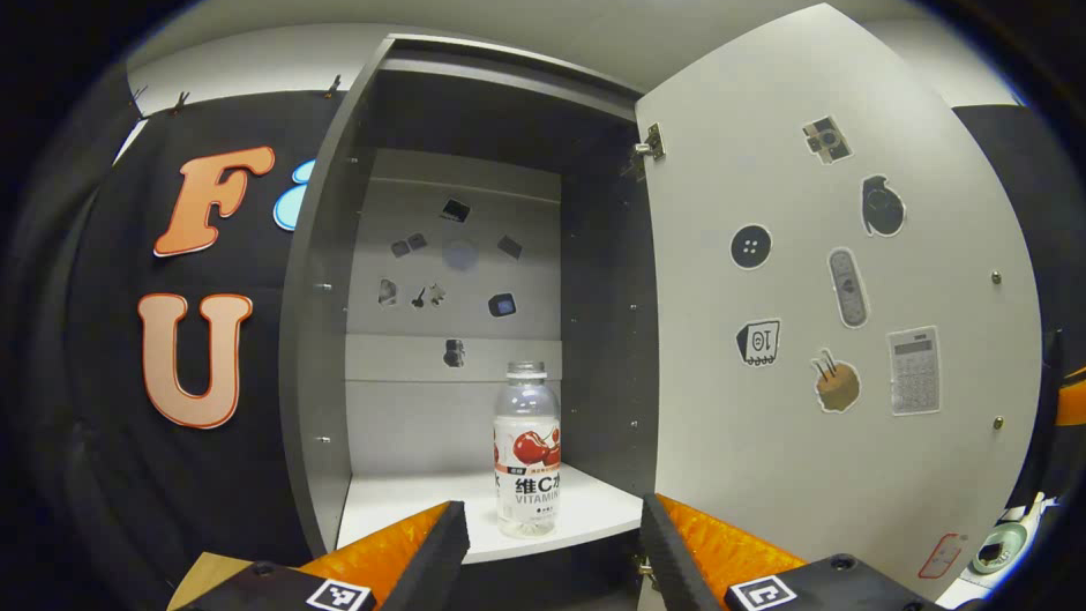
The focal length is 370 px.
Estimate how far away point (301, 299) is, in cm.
23.7
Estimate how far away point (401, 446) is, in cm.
52.0
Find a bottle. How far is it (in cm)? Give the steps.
Position in the image: (524, 425)
Opposite edges: (494, 449), (560, 449)
Apparent size = 560 - 494 = 66 px
Actual size: about 6.6 cm
Distance = focal length * actual size / apparent size = 370 * 6.6 / 66 = 37.0 cm
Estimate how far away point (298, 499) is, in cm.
21.7
